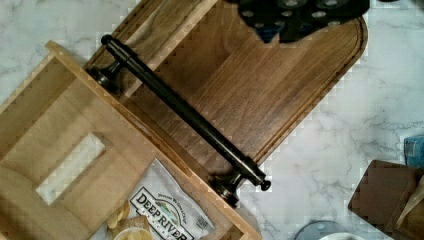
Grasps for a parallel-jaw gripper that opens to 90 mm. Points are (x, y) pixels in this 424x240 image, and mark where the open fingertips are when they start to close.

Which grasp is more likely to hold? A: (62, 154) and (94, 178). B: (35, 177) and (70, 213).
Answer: A

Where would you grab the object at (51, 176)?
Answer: [[64, 154], [90, 178]]

